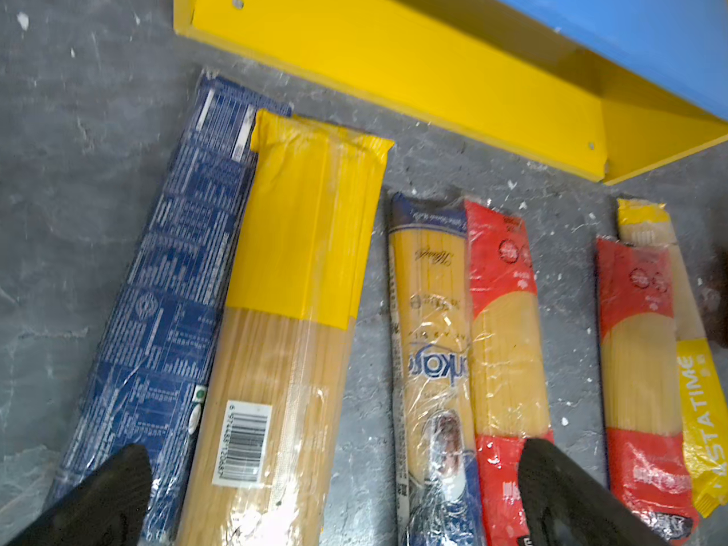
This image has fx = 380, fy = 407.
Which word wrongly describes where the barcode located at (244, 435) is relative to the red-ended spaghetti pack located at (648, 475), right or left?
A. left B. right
B
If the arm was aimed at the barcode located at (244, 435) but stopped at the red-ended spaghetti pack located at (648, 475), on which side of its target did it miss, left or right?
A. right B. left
A
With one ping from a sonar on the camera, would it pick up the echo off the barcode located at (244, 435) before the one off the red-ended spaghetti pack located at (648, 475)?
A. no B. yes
B
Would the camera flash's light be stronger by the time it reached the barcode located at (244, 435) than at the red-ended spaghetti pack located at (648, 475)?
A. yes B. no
A
